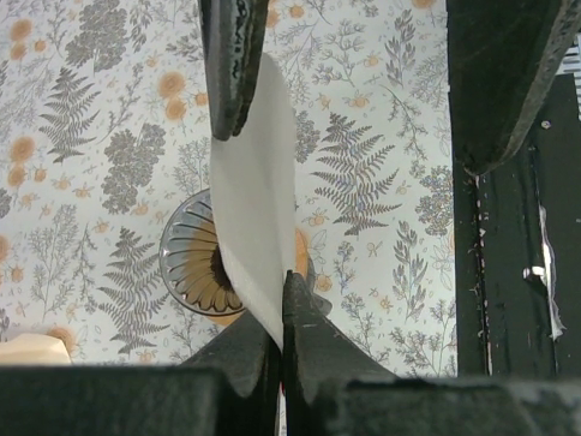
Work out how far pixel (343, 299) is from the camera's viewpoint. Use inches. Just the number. 20.1
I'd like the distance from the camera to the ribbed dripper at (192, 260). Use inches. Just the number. 16.5
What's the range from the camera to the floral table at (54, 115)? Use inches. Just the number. 26.6
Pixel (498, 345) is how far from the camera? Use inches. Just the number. 18.2
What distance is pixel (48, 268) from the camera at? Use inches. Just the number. 23.8
